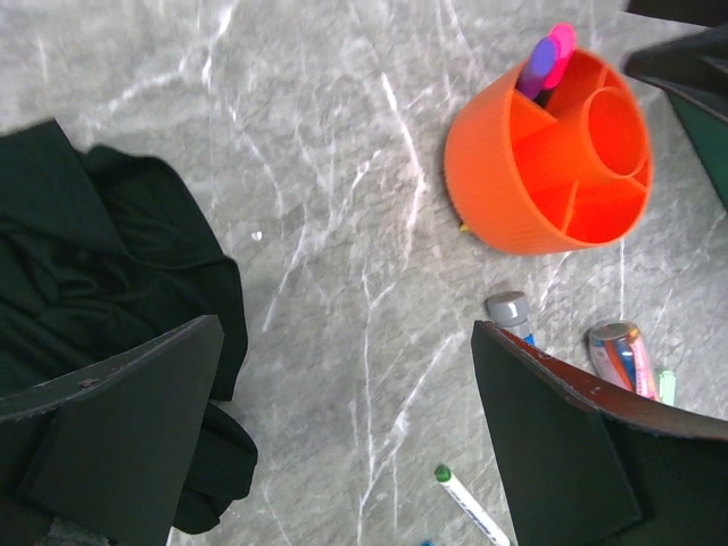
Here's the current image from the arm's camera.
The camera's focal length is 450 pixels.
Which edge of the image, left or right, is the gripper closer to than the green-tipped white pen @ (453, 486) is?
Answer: Left
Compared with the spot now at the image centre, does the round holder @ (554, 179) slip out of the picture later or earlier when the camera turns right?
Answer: Later
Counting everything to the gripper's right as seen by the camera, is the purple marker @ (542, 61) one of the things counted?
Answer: Yes
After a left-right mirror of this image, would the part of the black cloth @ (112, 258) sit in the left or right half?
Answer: Right
